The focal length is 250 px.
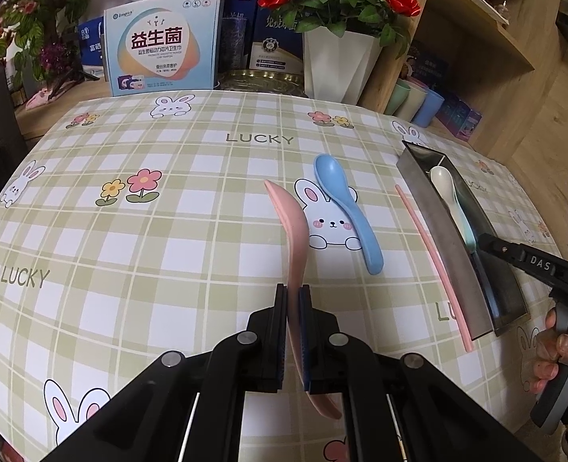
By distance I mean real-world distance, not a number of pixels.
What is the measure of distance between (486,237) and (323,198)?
0.188 meters

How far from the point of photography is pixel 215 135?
1.005 feet

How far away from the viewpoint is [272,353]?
7.4 centimetres

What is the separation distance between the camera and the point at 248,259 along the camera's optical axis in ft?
0.663

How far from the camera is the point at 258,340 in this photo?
7.9 cm

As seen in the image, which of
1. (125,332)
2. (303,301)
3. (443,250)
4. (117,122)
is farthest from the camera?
(117,122)

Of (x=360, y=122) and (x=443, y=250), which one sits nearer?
(x=443, y=250)

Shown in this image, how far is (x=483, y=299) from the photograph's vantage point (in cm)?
16.5

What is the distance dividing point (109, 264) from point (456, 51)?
1.091 metres

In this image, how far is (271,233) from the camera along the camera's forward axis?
0.223m

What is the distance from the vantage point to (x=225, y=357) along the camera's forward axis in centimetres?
7.0

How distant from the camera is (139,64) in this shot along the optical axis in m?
0.383

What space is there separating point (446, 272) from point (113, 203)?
0.364 meters

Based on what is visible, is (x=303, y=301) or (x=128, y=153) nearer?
(x=303, y=301)

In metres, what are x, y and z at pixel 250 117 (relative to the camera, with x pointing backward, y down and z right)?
(-0.350, -0.175, -0.053)

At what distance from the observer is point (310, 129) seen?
35.4cm

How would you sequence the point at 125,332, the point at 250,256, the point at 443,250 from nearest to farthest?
1. the point at 125,332
2. the point at 250,256
3. the point at 443,250

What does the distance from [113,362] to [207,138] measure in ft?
0.915

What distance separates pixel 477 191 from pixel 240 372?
19.58 inches

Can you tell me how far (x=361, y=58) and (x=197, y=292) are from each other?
1.514ft

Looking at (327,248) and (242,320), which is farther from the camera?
(327,248)

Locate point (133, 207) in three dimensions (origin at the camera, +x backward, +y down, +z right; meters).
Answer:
(-0.213, -0.023, -0.151)

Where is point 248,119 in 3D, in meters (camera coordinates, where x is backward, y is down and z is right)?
(-0.346, -0.169, -0.054)
